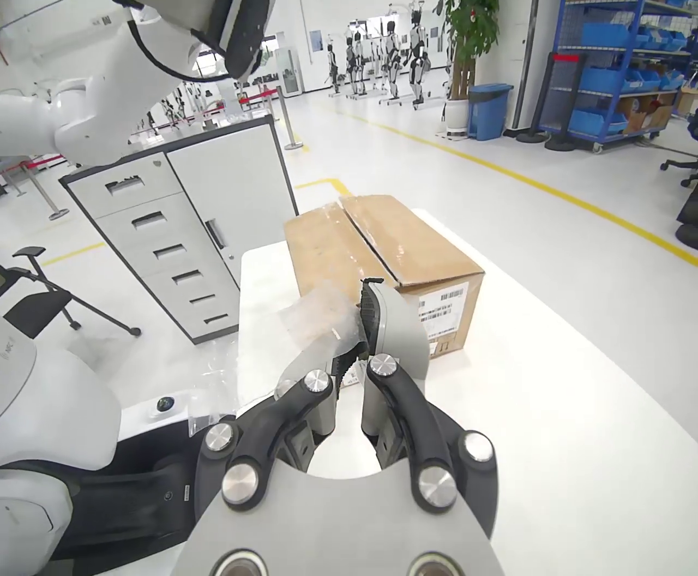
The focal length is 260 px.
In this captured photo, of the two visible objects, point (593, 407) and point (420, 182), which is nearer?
point (593, 407)

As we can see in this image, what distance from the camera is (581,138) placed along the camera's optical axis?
2444 millimetres

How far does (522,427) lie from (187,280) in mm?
1228

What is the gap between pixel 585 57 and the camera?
1.919 meters

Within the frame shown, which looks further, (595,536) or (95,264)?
(95,264)

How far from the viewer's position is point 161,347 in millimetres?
1340

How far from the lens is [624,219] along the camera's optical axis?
1.604 meters

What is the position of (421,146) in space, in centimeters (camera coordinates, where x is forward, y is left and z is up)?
(297.7, -88.5, 174.5)

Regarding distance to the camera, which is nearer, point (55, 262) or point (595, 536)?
point (595, 536)

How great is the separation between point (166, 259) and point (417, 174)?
225.5 centimetres

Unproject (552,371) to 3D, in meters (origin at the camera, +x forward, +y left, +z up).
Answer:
(0.397, -0.315, -0.111)

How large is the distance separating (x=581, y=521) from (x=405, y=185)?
2.443 meters

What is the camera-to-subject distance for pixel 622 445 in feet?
1.023

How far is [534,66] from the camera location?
7.472 ft

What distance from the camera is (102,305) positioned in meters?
1.641

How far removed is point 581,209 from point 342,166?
215.2 cm

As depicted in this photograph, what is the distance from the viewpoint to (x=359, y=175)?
8.474ft

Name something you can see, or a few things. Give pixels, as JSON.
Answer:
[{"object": "clear tape strip", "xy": [321, 321]}]
